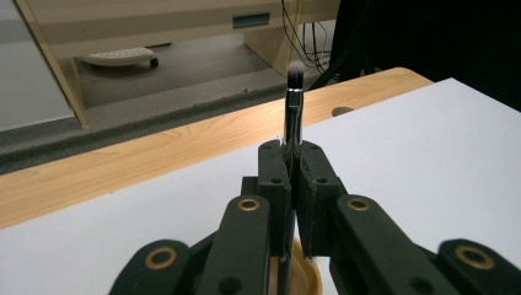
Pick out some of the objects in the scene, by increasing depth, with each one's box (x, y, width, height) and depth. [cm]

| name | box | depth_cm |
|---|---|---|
| wooden desk | [0, 69, 433, 160] | 28.3 |
| white paper sheet | [0, 80, 521, 215] | 34.0 |
| wooden desk | [16, 0, 323, 125] | 102.2 |
| white chair base | [80, 48, 79, 22] | 155.6 |

